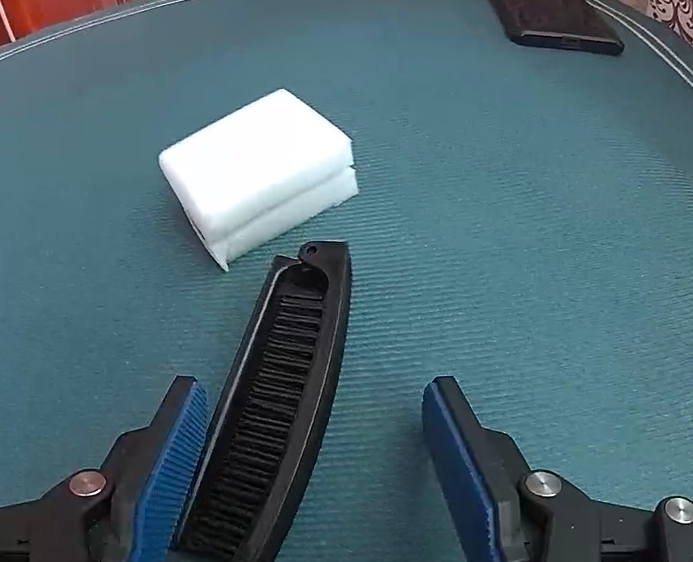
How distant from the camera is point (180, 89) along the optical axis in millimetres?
263

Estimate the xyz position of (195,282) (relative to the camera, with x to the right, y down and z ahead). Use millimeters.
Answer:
(-54, 1, 170)

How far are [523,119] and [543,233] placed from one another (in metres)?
0.073

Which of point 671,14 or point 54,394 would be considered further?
point 671,14

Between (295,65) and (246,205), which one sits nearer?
(246,205)

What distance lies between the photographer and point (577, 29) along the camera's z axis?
0.850ft

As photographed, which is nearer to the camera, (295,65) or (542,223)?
(542,223)

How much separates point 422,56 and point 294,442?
226mm

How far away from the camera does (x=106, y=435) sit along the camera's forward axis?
5.31 inches

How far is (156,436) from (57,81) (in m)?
0.335

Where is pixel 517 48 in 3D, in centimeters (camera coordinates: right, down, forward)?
(10.5, -13.8, 26.0)

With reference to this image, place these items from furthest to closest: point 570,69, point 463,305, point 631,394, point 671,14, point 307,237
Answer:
point 671,14, point 570,69, point 307,237, point 463,305, point 631,394

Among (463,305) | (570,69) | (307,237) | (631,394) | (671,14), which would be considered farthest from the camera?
(671,14)

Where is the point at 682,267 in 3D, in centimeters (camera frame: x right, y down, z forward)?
(12.6, -0.4, 15.3)

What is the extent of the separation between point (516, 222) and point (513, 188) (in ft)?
0.063

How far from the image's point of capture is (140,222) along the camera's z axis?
0.631ft

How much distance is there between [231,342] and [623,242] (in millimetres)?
145

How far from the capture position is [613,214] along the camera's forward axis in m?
0.172

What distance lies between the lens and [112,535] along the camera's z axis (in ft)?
0.218

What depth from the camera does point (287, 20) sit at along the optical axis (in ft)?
1.023

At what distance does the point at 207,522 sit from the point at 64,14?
125.5cm

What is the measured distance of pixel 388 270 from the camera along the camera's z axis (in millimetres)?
166

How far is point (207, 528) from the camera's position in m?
0.111
